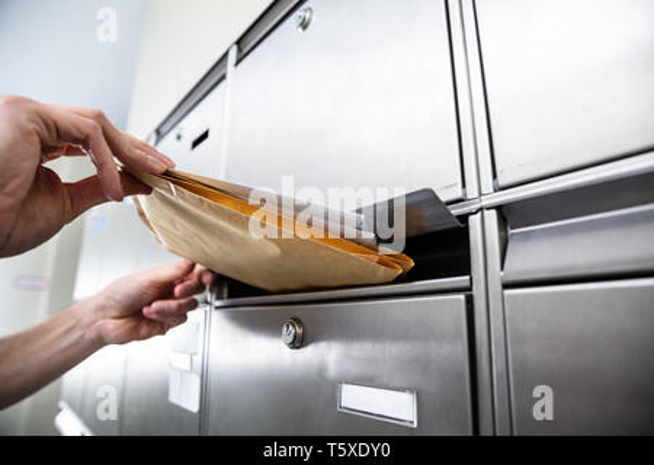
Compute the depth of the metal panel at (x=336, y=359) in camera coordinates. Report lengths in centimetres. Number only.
57.9
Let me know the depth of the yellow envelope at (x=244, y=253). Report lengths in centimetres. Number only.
56.2
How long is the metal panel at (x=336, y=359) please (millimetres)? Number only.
309
